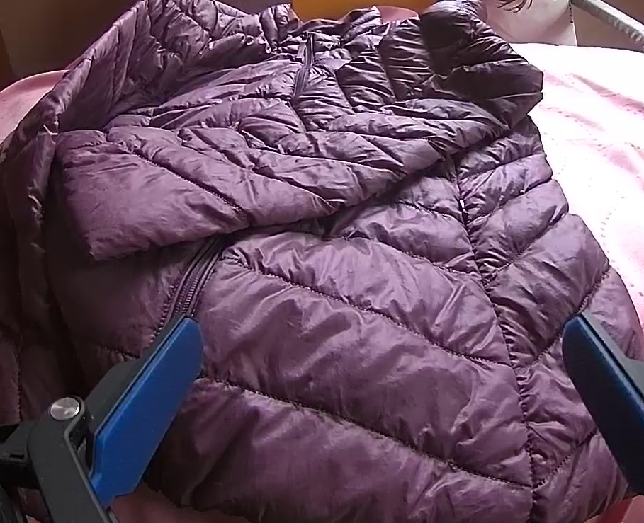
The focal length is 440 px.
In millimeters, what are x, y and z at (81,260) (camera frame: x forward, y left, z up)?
(169, 105, -3)

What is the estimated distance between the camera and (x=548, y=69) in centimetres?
42.1

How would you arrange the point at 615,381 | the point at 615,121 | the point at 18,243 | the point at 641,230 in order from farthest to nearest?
the point at 615,121
the point at 641,230
the point at 18,243
the point at 615,381

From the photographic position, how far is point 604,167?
0.925 ft

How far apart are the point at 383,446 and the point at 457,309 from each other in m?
0.073

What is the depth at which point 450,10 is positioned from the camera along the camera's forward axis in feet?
1.155

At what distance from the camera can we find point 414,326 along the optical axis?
181 mm

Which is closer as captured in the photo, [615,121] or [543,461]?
[543,461]

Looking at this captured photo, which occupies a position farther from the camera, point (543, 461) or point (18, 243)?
point (18, 243)

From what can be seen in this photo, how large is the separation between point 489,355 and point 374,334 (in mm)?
52

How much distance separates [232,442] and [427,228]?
0.145m

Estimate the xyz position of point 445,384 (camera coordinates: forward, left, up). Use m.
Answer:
(0.163, -0.047, -0.050)

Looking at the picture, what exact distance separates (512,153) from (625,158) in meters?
0.115

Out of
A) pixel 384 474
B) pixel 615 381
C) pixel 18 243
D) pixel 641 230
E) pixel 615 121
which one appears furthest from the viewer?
pixel 615 121

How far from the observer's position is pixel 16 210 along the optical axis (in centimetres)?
18.2

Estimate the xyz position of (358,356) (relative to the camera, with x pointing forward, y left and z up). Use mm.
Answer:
(164, -13, -36)

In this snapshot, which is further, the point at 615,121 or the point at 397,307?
the point at 615,121

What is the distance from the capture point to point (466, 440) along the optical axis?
0.152 meters

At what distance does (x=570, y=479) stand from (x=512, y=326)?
3.00 inches

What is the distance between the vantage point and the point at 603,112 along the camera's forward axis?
1.137 feet

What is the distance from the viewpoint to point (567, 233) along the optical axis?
0.726ft

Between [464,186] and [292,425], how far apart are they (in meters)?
0.178

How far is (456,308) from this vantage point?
190mm
